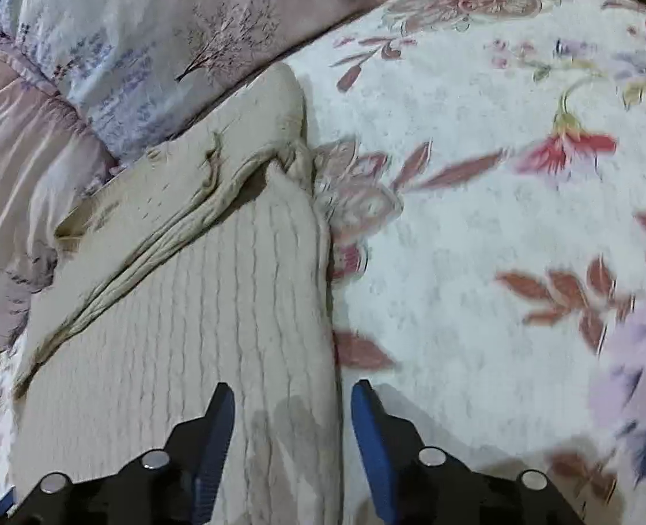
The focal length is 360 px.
What's the distance to point (349,116) from the camera position (cm)? Roughly is fine.
=> 22
Tell me how far it is between the floral bedspread seen at (524,246) and point (349,116). Answer in cm. Roughly is fine.
=> 15
how far away is the floral bedspread seen at (524,246) from the camera in this shot
Answer in cm. Roughly is fine.
=> 13
Point (38,143) — depth (cm)? Roughly is fine.
=> 34
Depth to point (274,319), please. Answer in cm. Roughly is fine.
=> 16
